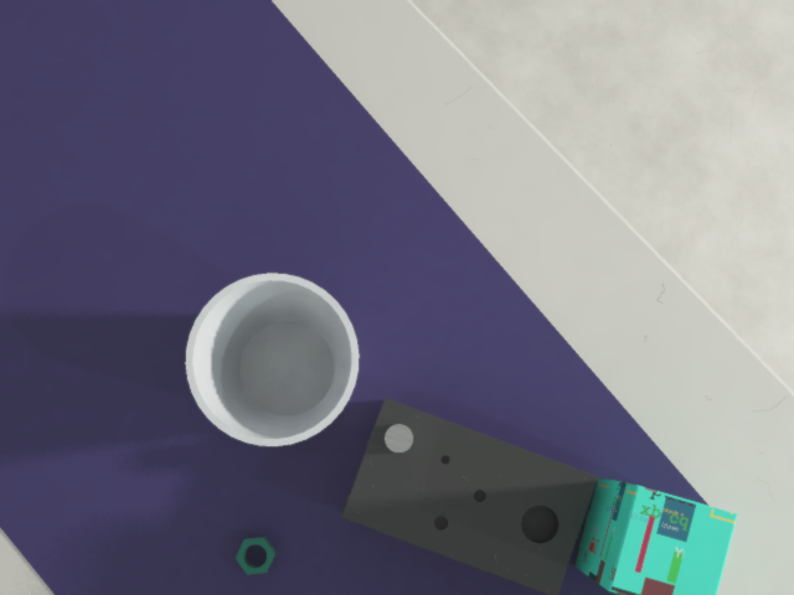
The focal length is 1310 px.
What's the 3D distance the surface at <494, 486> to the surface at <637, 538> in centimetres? 8.6
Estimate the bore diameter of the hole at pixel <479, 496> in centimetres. 0.5
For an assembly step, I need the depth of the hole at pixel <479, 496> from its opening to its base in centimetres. 0.7
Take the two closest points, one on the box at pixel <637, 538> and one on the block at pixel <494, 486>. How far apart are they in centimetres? 0.5
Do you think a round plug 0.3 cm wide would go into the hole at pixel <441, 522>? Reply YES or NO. YES
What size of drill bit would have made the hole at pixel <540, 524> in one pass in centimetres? 1.7
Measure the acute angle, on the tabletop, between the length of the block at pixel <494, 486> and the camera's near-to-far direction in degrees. 69
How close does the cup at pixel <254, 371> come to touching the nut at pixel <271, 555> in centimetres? 5.3
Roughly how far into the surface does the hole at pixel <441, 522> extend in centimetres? 0.6
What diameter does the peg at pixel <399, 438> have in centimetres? 1.2
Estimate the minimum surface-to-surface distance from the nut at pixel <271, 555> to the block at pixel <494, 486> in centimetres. 3.7
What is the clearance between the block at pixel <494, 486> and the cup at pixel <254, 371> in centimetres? 1.8
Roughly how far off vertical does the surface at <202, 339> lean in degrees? 9
